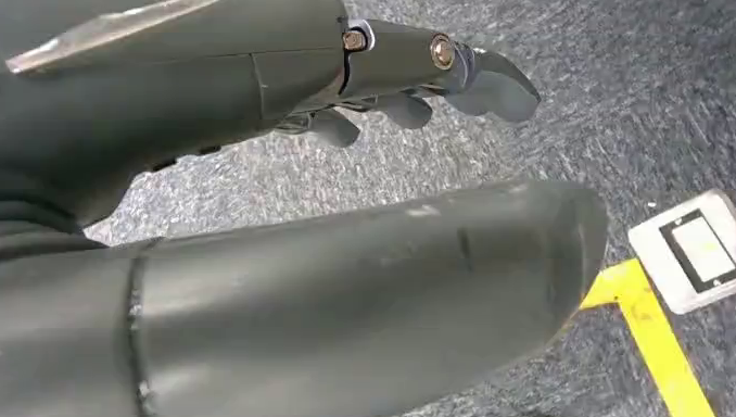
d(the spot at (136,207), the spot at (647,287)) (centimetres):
109
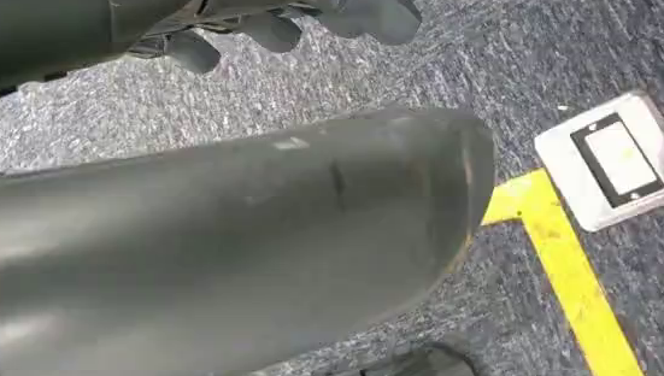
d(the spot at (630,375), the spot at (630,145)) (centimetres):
24
